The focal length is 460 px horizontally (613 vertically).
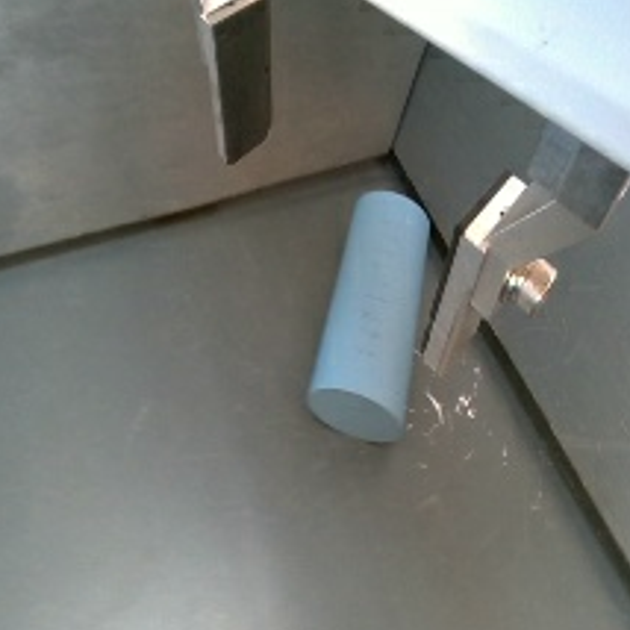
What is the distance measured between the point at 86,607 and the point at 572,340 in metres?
0.223

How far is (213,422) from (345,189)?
5.64 inches

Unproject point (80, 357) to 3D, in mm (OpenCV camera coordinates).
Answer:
(-116, 16, 225)

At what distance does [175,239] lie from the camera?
0.265m

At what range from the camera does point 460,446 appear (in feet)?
0.709

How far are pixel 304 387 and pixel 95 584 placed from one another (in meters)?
0.108

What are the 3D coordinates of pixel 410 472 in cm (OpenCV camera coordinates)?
(4.3, 5.3, 20.8)

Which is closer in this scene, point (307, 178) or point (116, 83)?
point (116, 83)

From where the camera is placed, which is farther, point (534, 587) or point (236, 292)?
point (236, 292)

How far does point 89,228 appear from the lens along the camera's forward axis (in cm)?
25.2

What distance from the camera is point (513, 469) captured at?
21.2 centimetres

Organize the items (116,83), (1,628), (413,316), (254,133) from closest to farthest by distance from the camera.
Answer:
(254,133) < (1,628) < (413,316) < (116,83)

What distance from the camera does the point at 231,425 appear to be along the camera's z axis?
21.3cm

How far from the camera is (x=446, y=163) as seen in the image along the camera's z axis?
0.273m

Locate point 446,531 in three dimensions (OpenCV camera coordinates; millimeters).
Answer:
(56, 69, 197)

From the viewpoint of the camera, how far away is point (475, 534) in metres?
0.197

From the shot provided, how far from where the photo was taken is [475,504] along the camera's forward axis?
203 millimetres

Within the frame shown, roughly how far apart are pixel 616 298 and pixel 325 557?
15.3cm

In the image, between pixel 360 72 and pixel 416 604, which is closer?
pixel 416 604

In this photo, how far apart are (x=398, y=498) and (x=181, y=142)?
185 millimetres

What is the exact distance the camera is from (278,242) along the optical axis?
26.9 centimetres

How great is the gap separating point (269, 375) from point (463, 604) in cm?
11.3

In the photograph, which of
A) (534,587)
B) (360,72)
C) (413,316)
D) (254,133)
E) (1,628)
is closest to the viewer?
(254,133)
